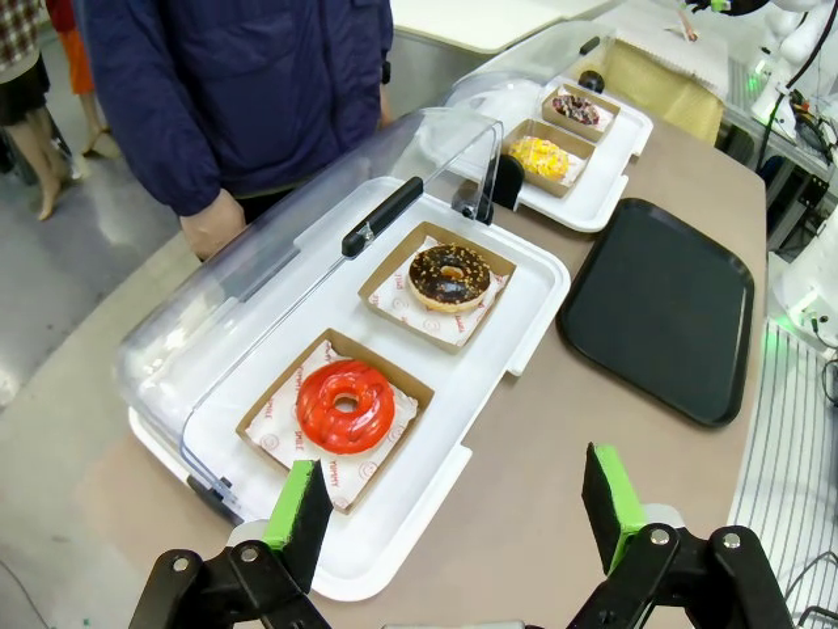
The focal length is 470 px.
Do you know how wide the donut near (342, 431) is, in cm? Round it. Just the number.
9
